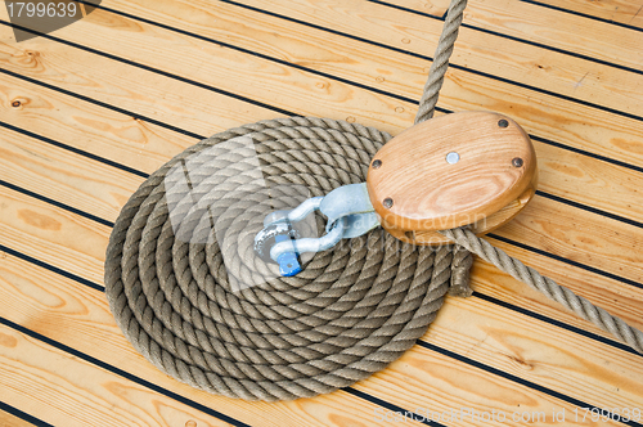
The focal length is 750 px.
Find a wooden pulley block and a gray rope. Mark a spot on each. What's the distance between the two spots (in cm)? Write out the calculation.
Wooden pulley block: at (453, 176), depth ≈ 82.1 cm
Gray rope: at (278, 310), depth ≈ 88.6 cm
Offset across the image ≈ 24.8 cm
Depth offset = 88.6 − 82.1 = 6.5 cm
Distance = √(offset across the image² + depth offset²) = √(24.8² + 6.5²) = 25.6 cm
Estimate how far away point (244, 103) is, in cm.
108.3
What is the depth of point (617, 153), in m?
0.993
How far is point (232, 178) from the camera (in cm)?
96.7
